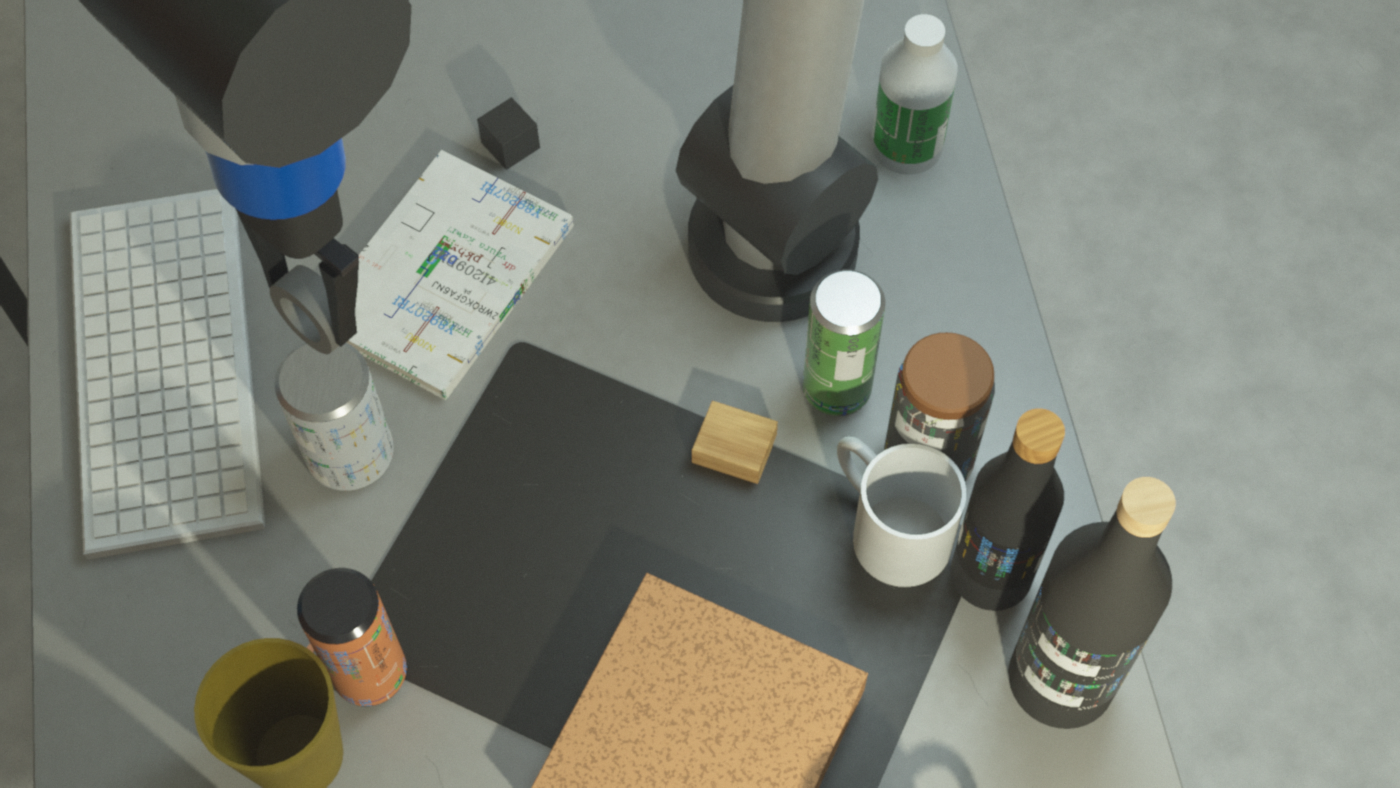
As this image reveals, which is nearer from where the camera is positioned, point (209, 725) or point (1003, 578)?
point (209, 725)

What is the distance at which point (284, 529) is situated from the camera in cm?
139.3

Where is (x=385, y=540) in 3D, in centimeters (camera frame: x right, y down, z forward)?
(-23.1, 10.8, 138.9)

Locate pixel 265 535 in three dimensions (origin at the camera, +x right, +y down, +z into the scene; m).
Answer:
(-0.320, 0.104, 1.391)

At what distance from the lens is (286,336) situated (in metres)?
1.469

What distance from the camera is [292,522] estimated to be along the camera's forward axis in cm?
139.6

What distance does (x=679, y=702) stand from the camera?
4.226 feet

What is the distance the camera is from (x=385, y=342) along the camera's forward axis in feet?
4.753

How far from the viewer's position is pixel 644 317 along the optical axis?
147.5cm

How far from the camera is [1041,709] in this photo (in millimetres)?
1301

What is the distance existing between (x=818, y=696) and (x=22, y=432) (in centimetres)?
120.4

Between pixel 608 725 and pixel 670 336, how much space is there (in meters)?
0.330

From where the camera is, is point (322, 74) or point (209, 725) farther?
point (209, 725)

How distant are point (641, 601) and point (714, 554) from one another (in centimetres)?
8.2

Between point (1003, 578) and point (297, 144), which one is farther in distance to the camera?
point (1003, 578)

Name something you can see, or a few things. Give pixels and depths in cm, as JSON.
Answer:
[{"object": "can", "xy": [352, 636], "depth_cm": 121.3}]

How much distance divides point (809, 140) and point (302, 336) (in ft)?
1.359

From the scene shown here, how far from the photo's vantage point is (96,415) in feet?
4.656
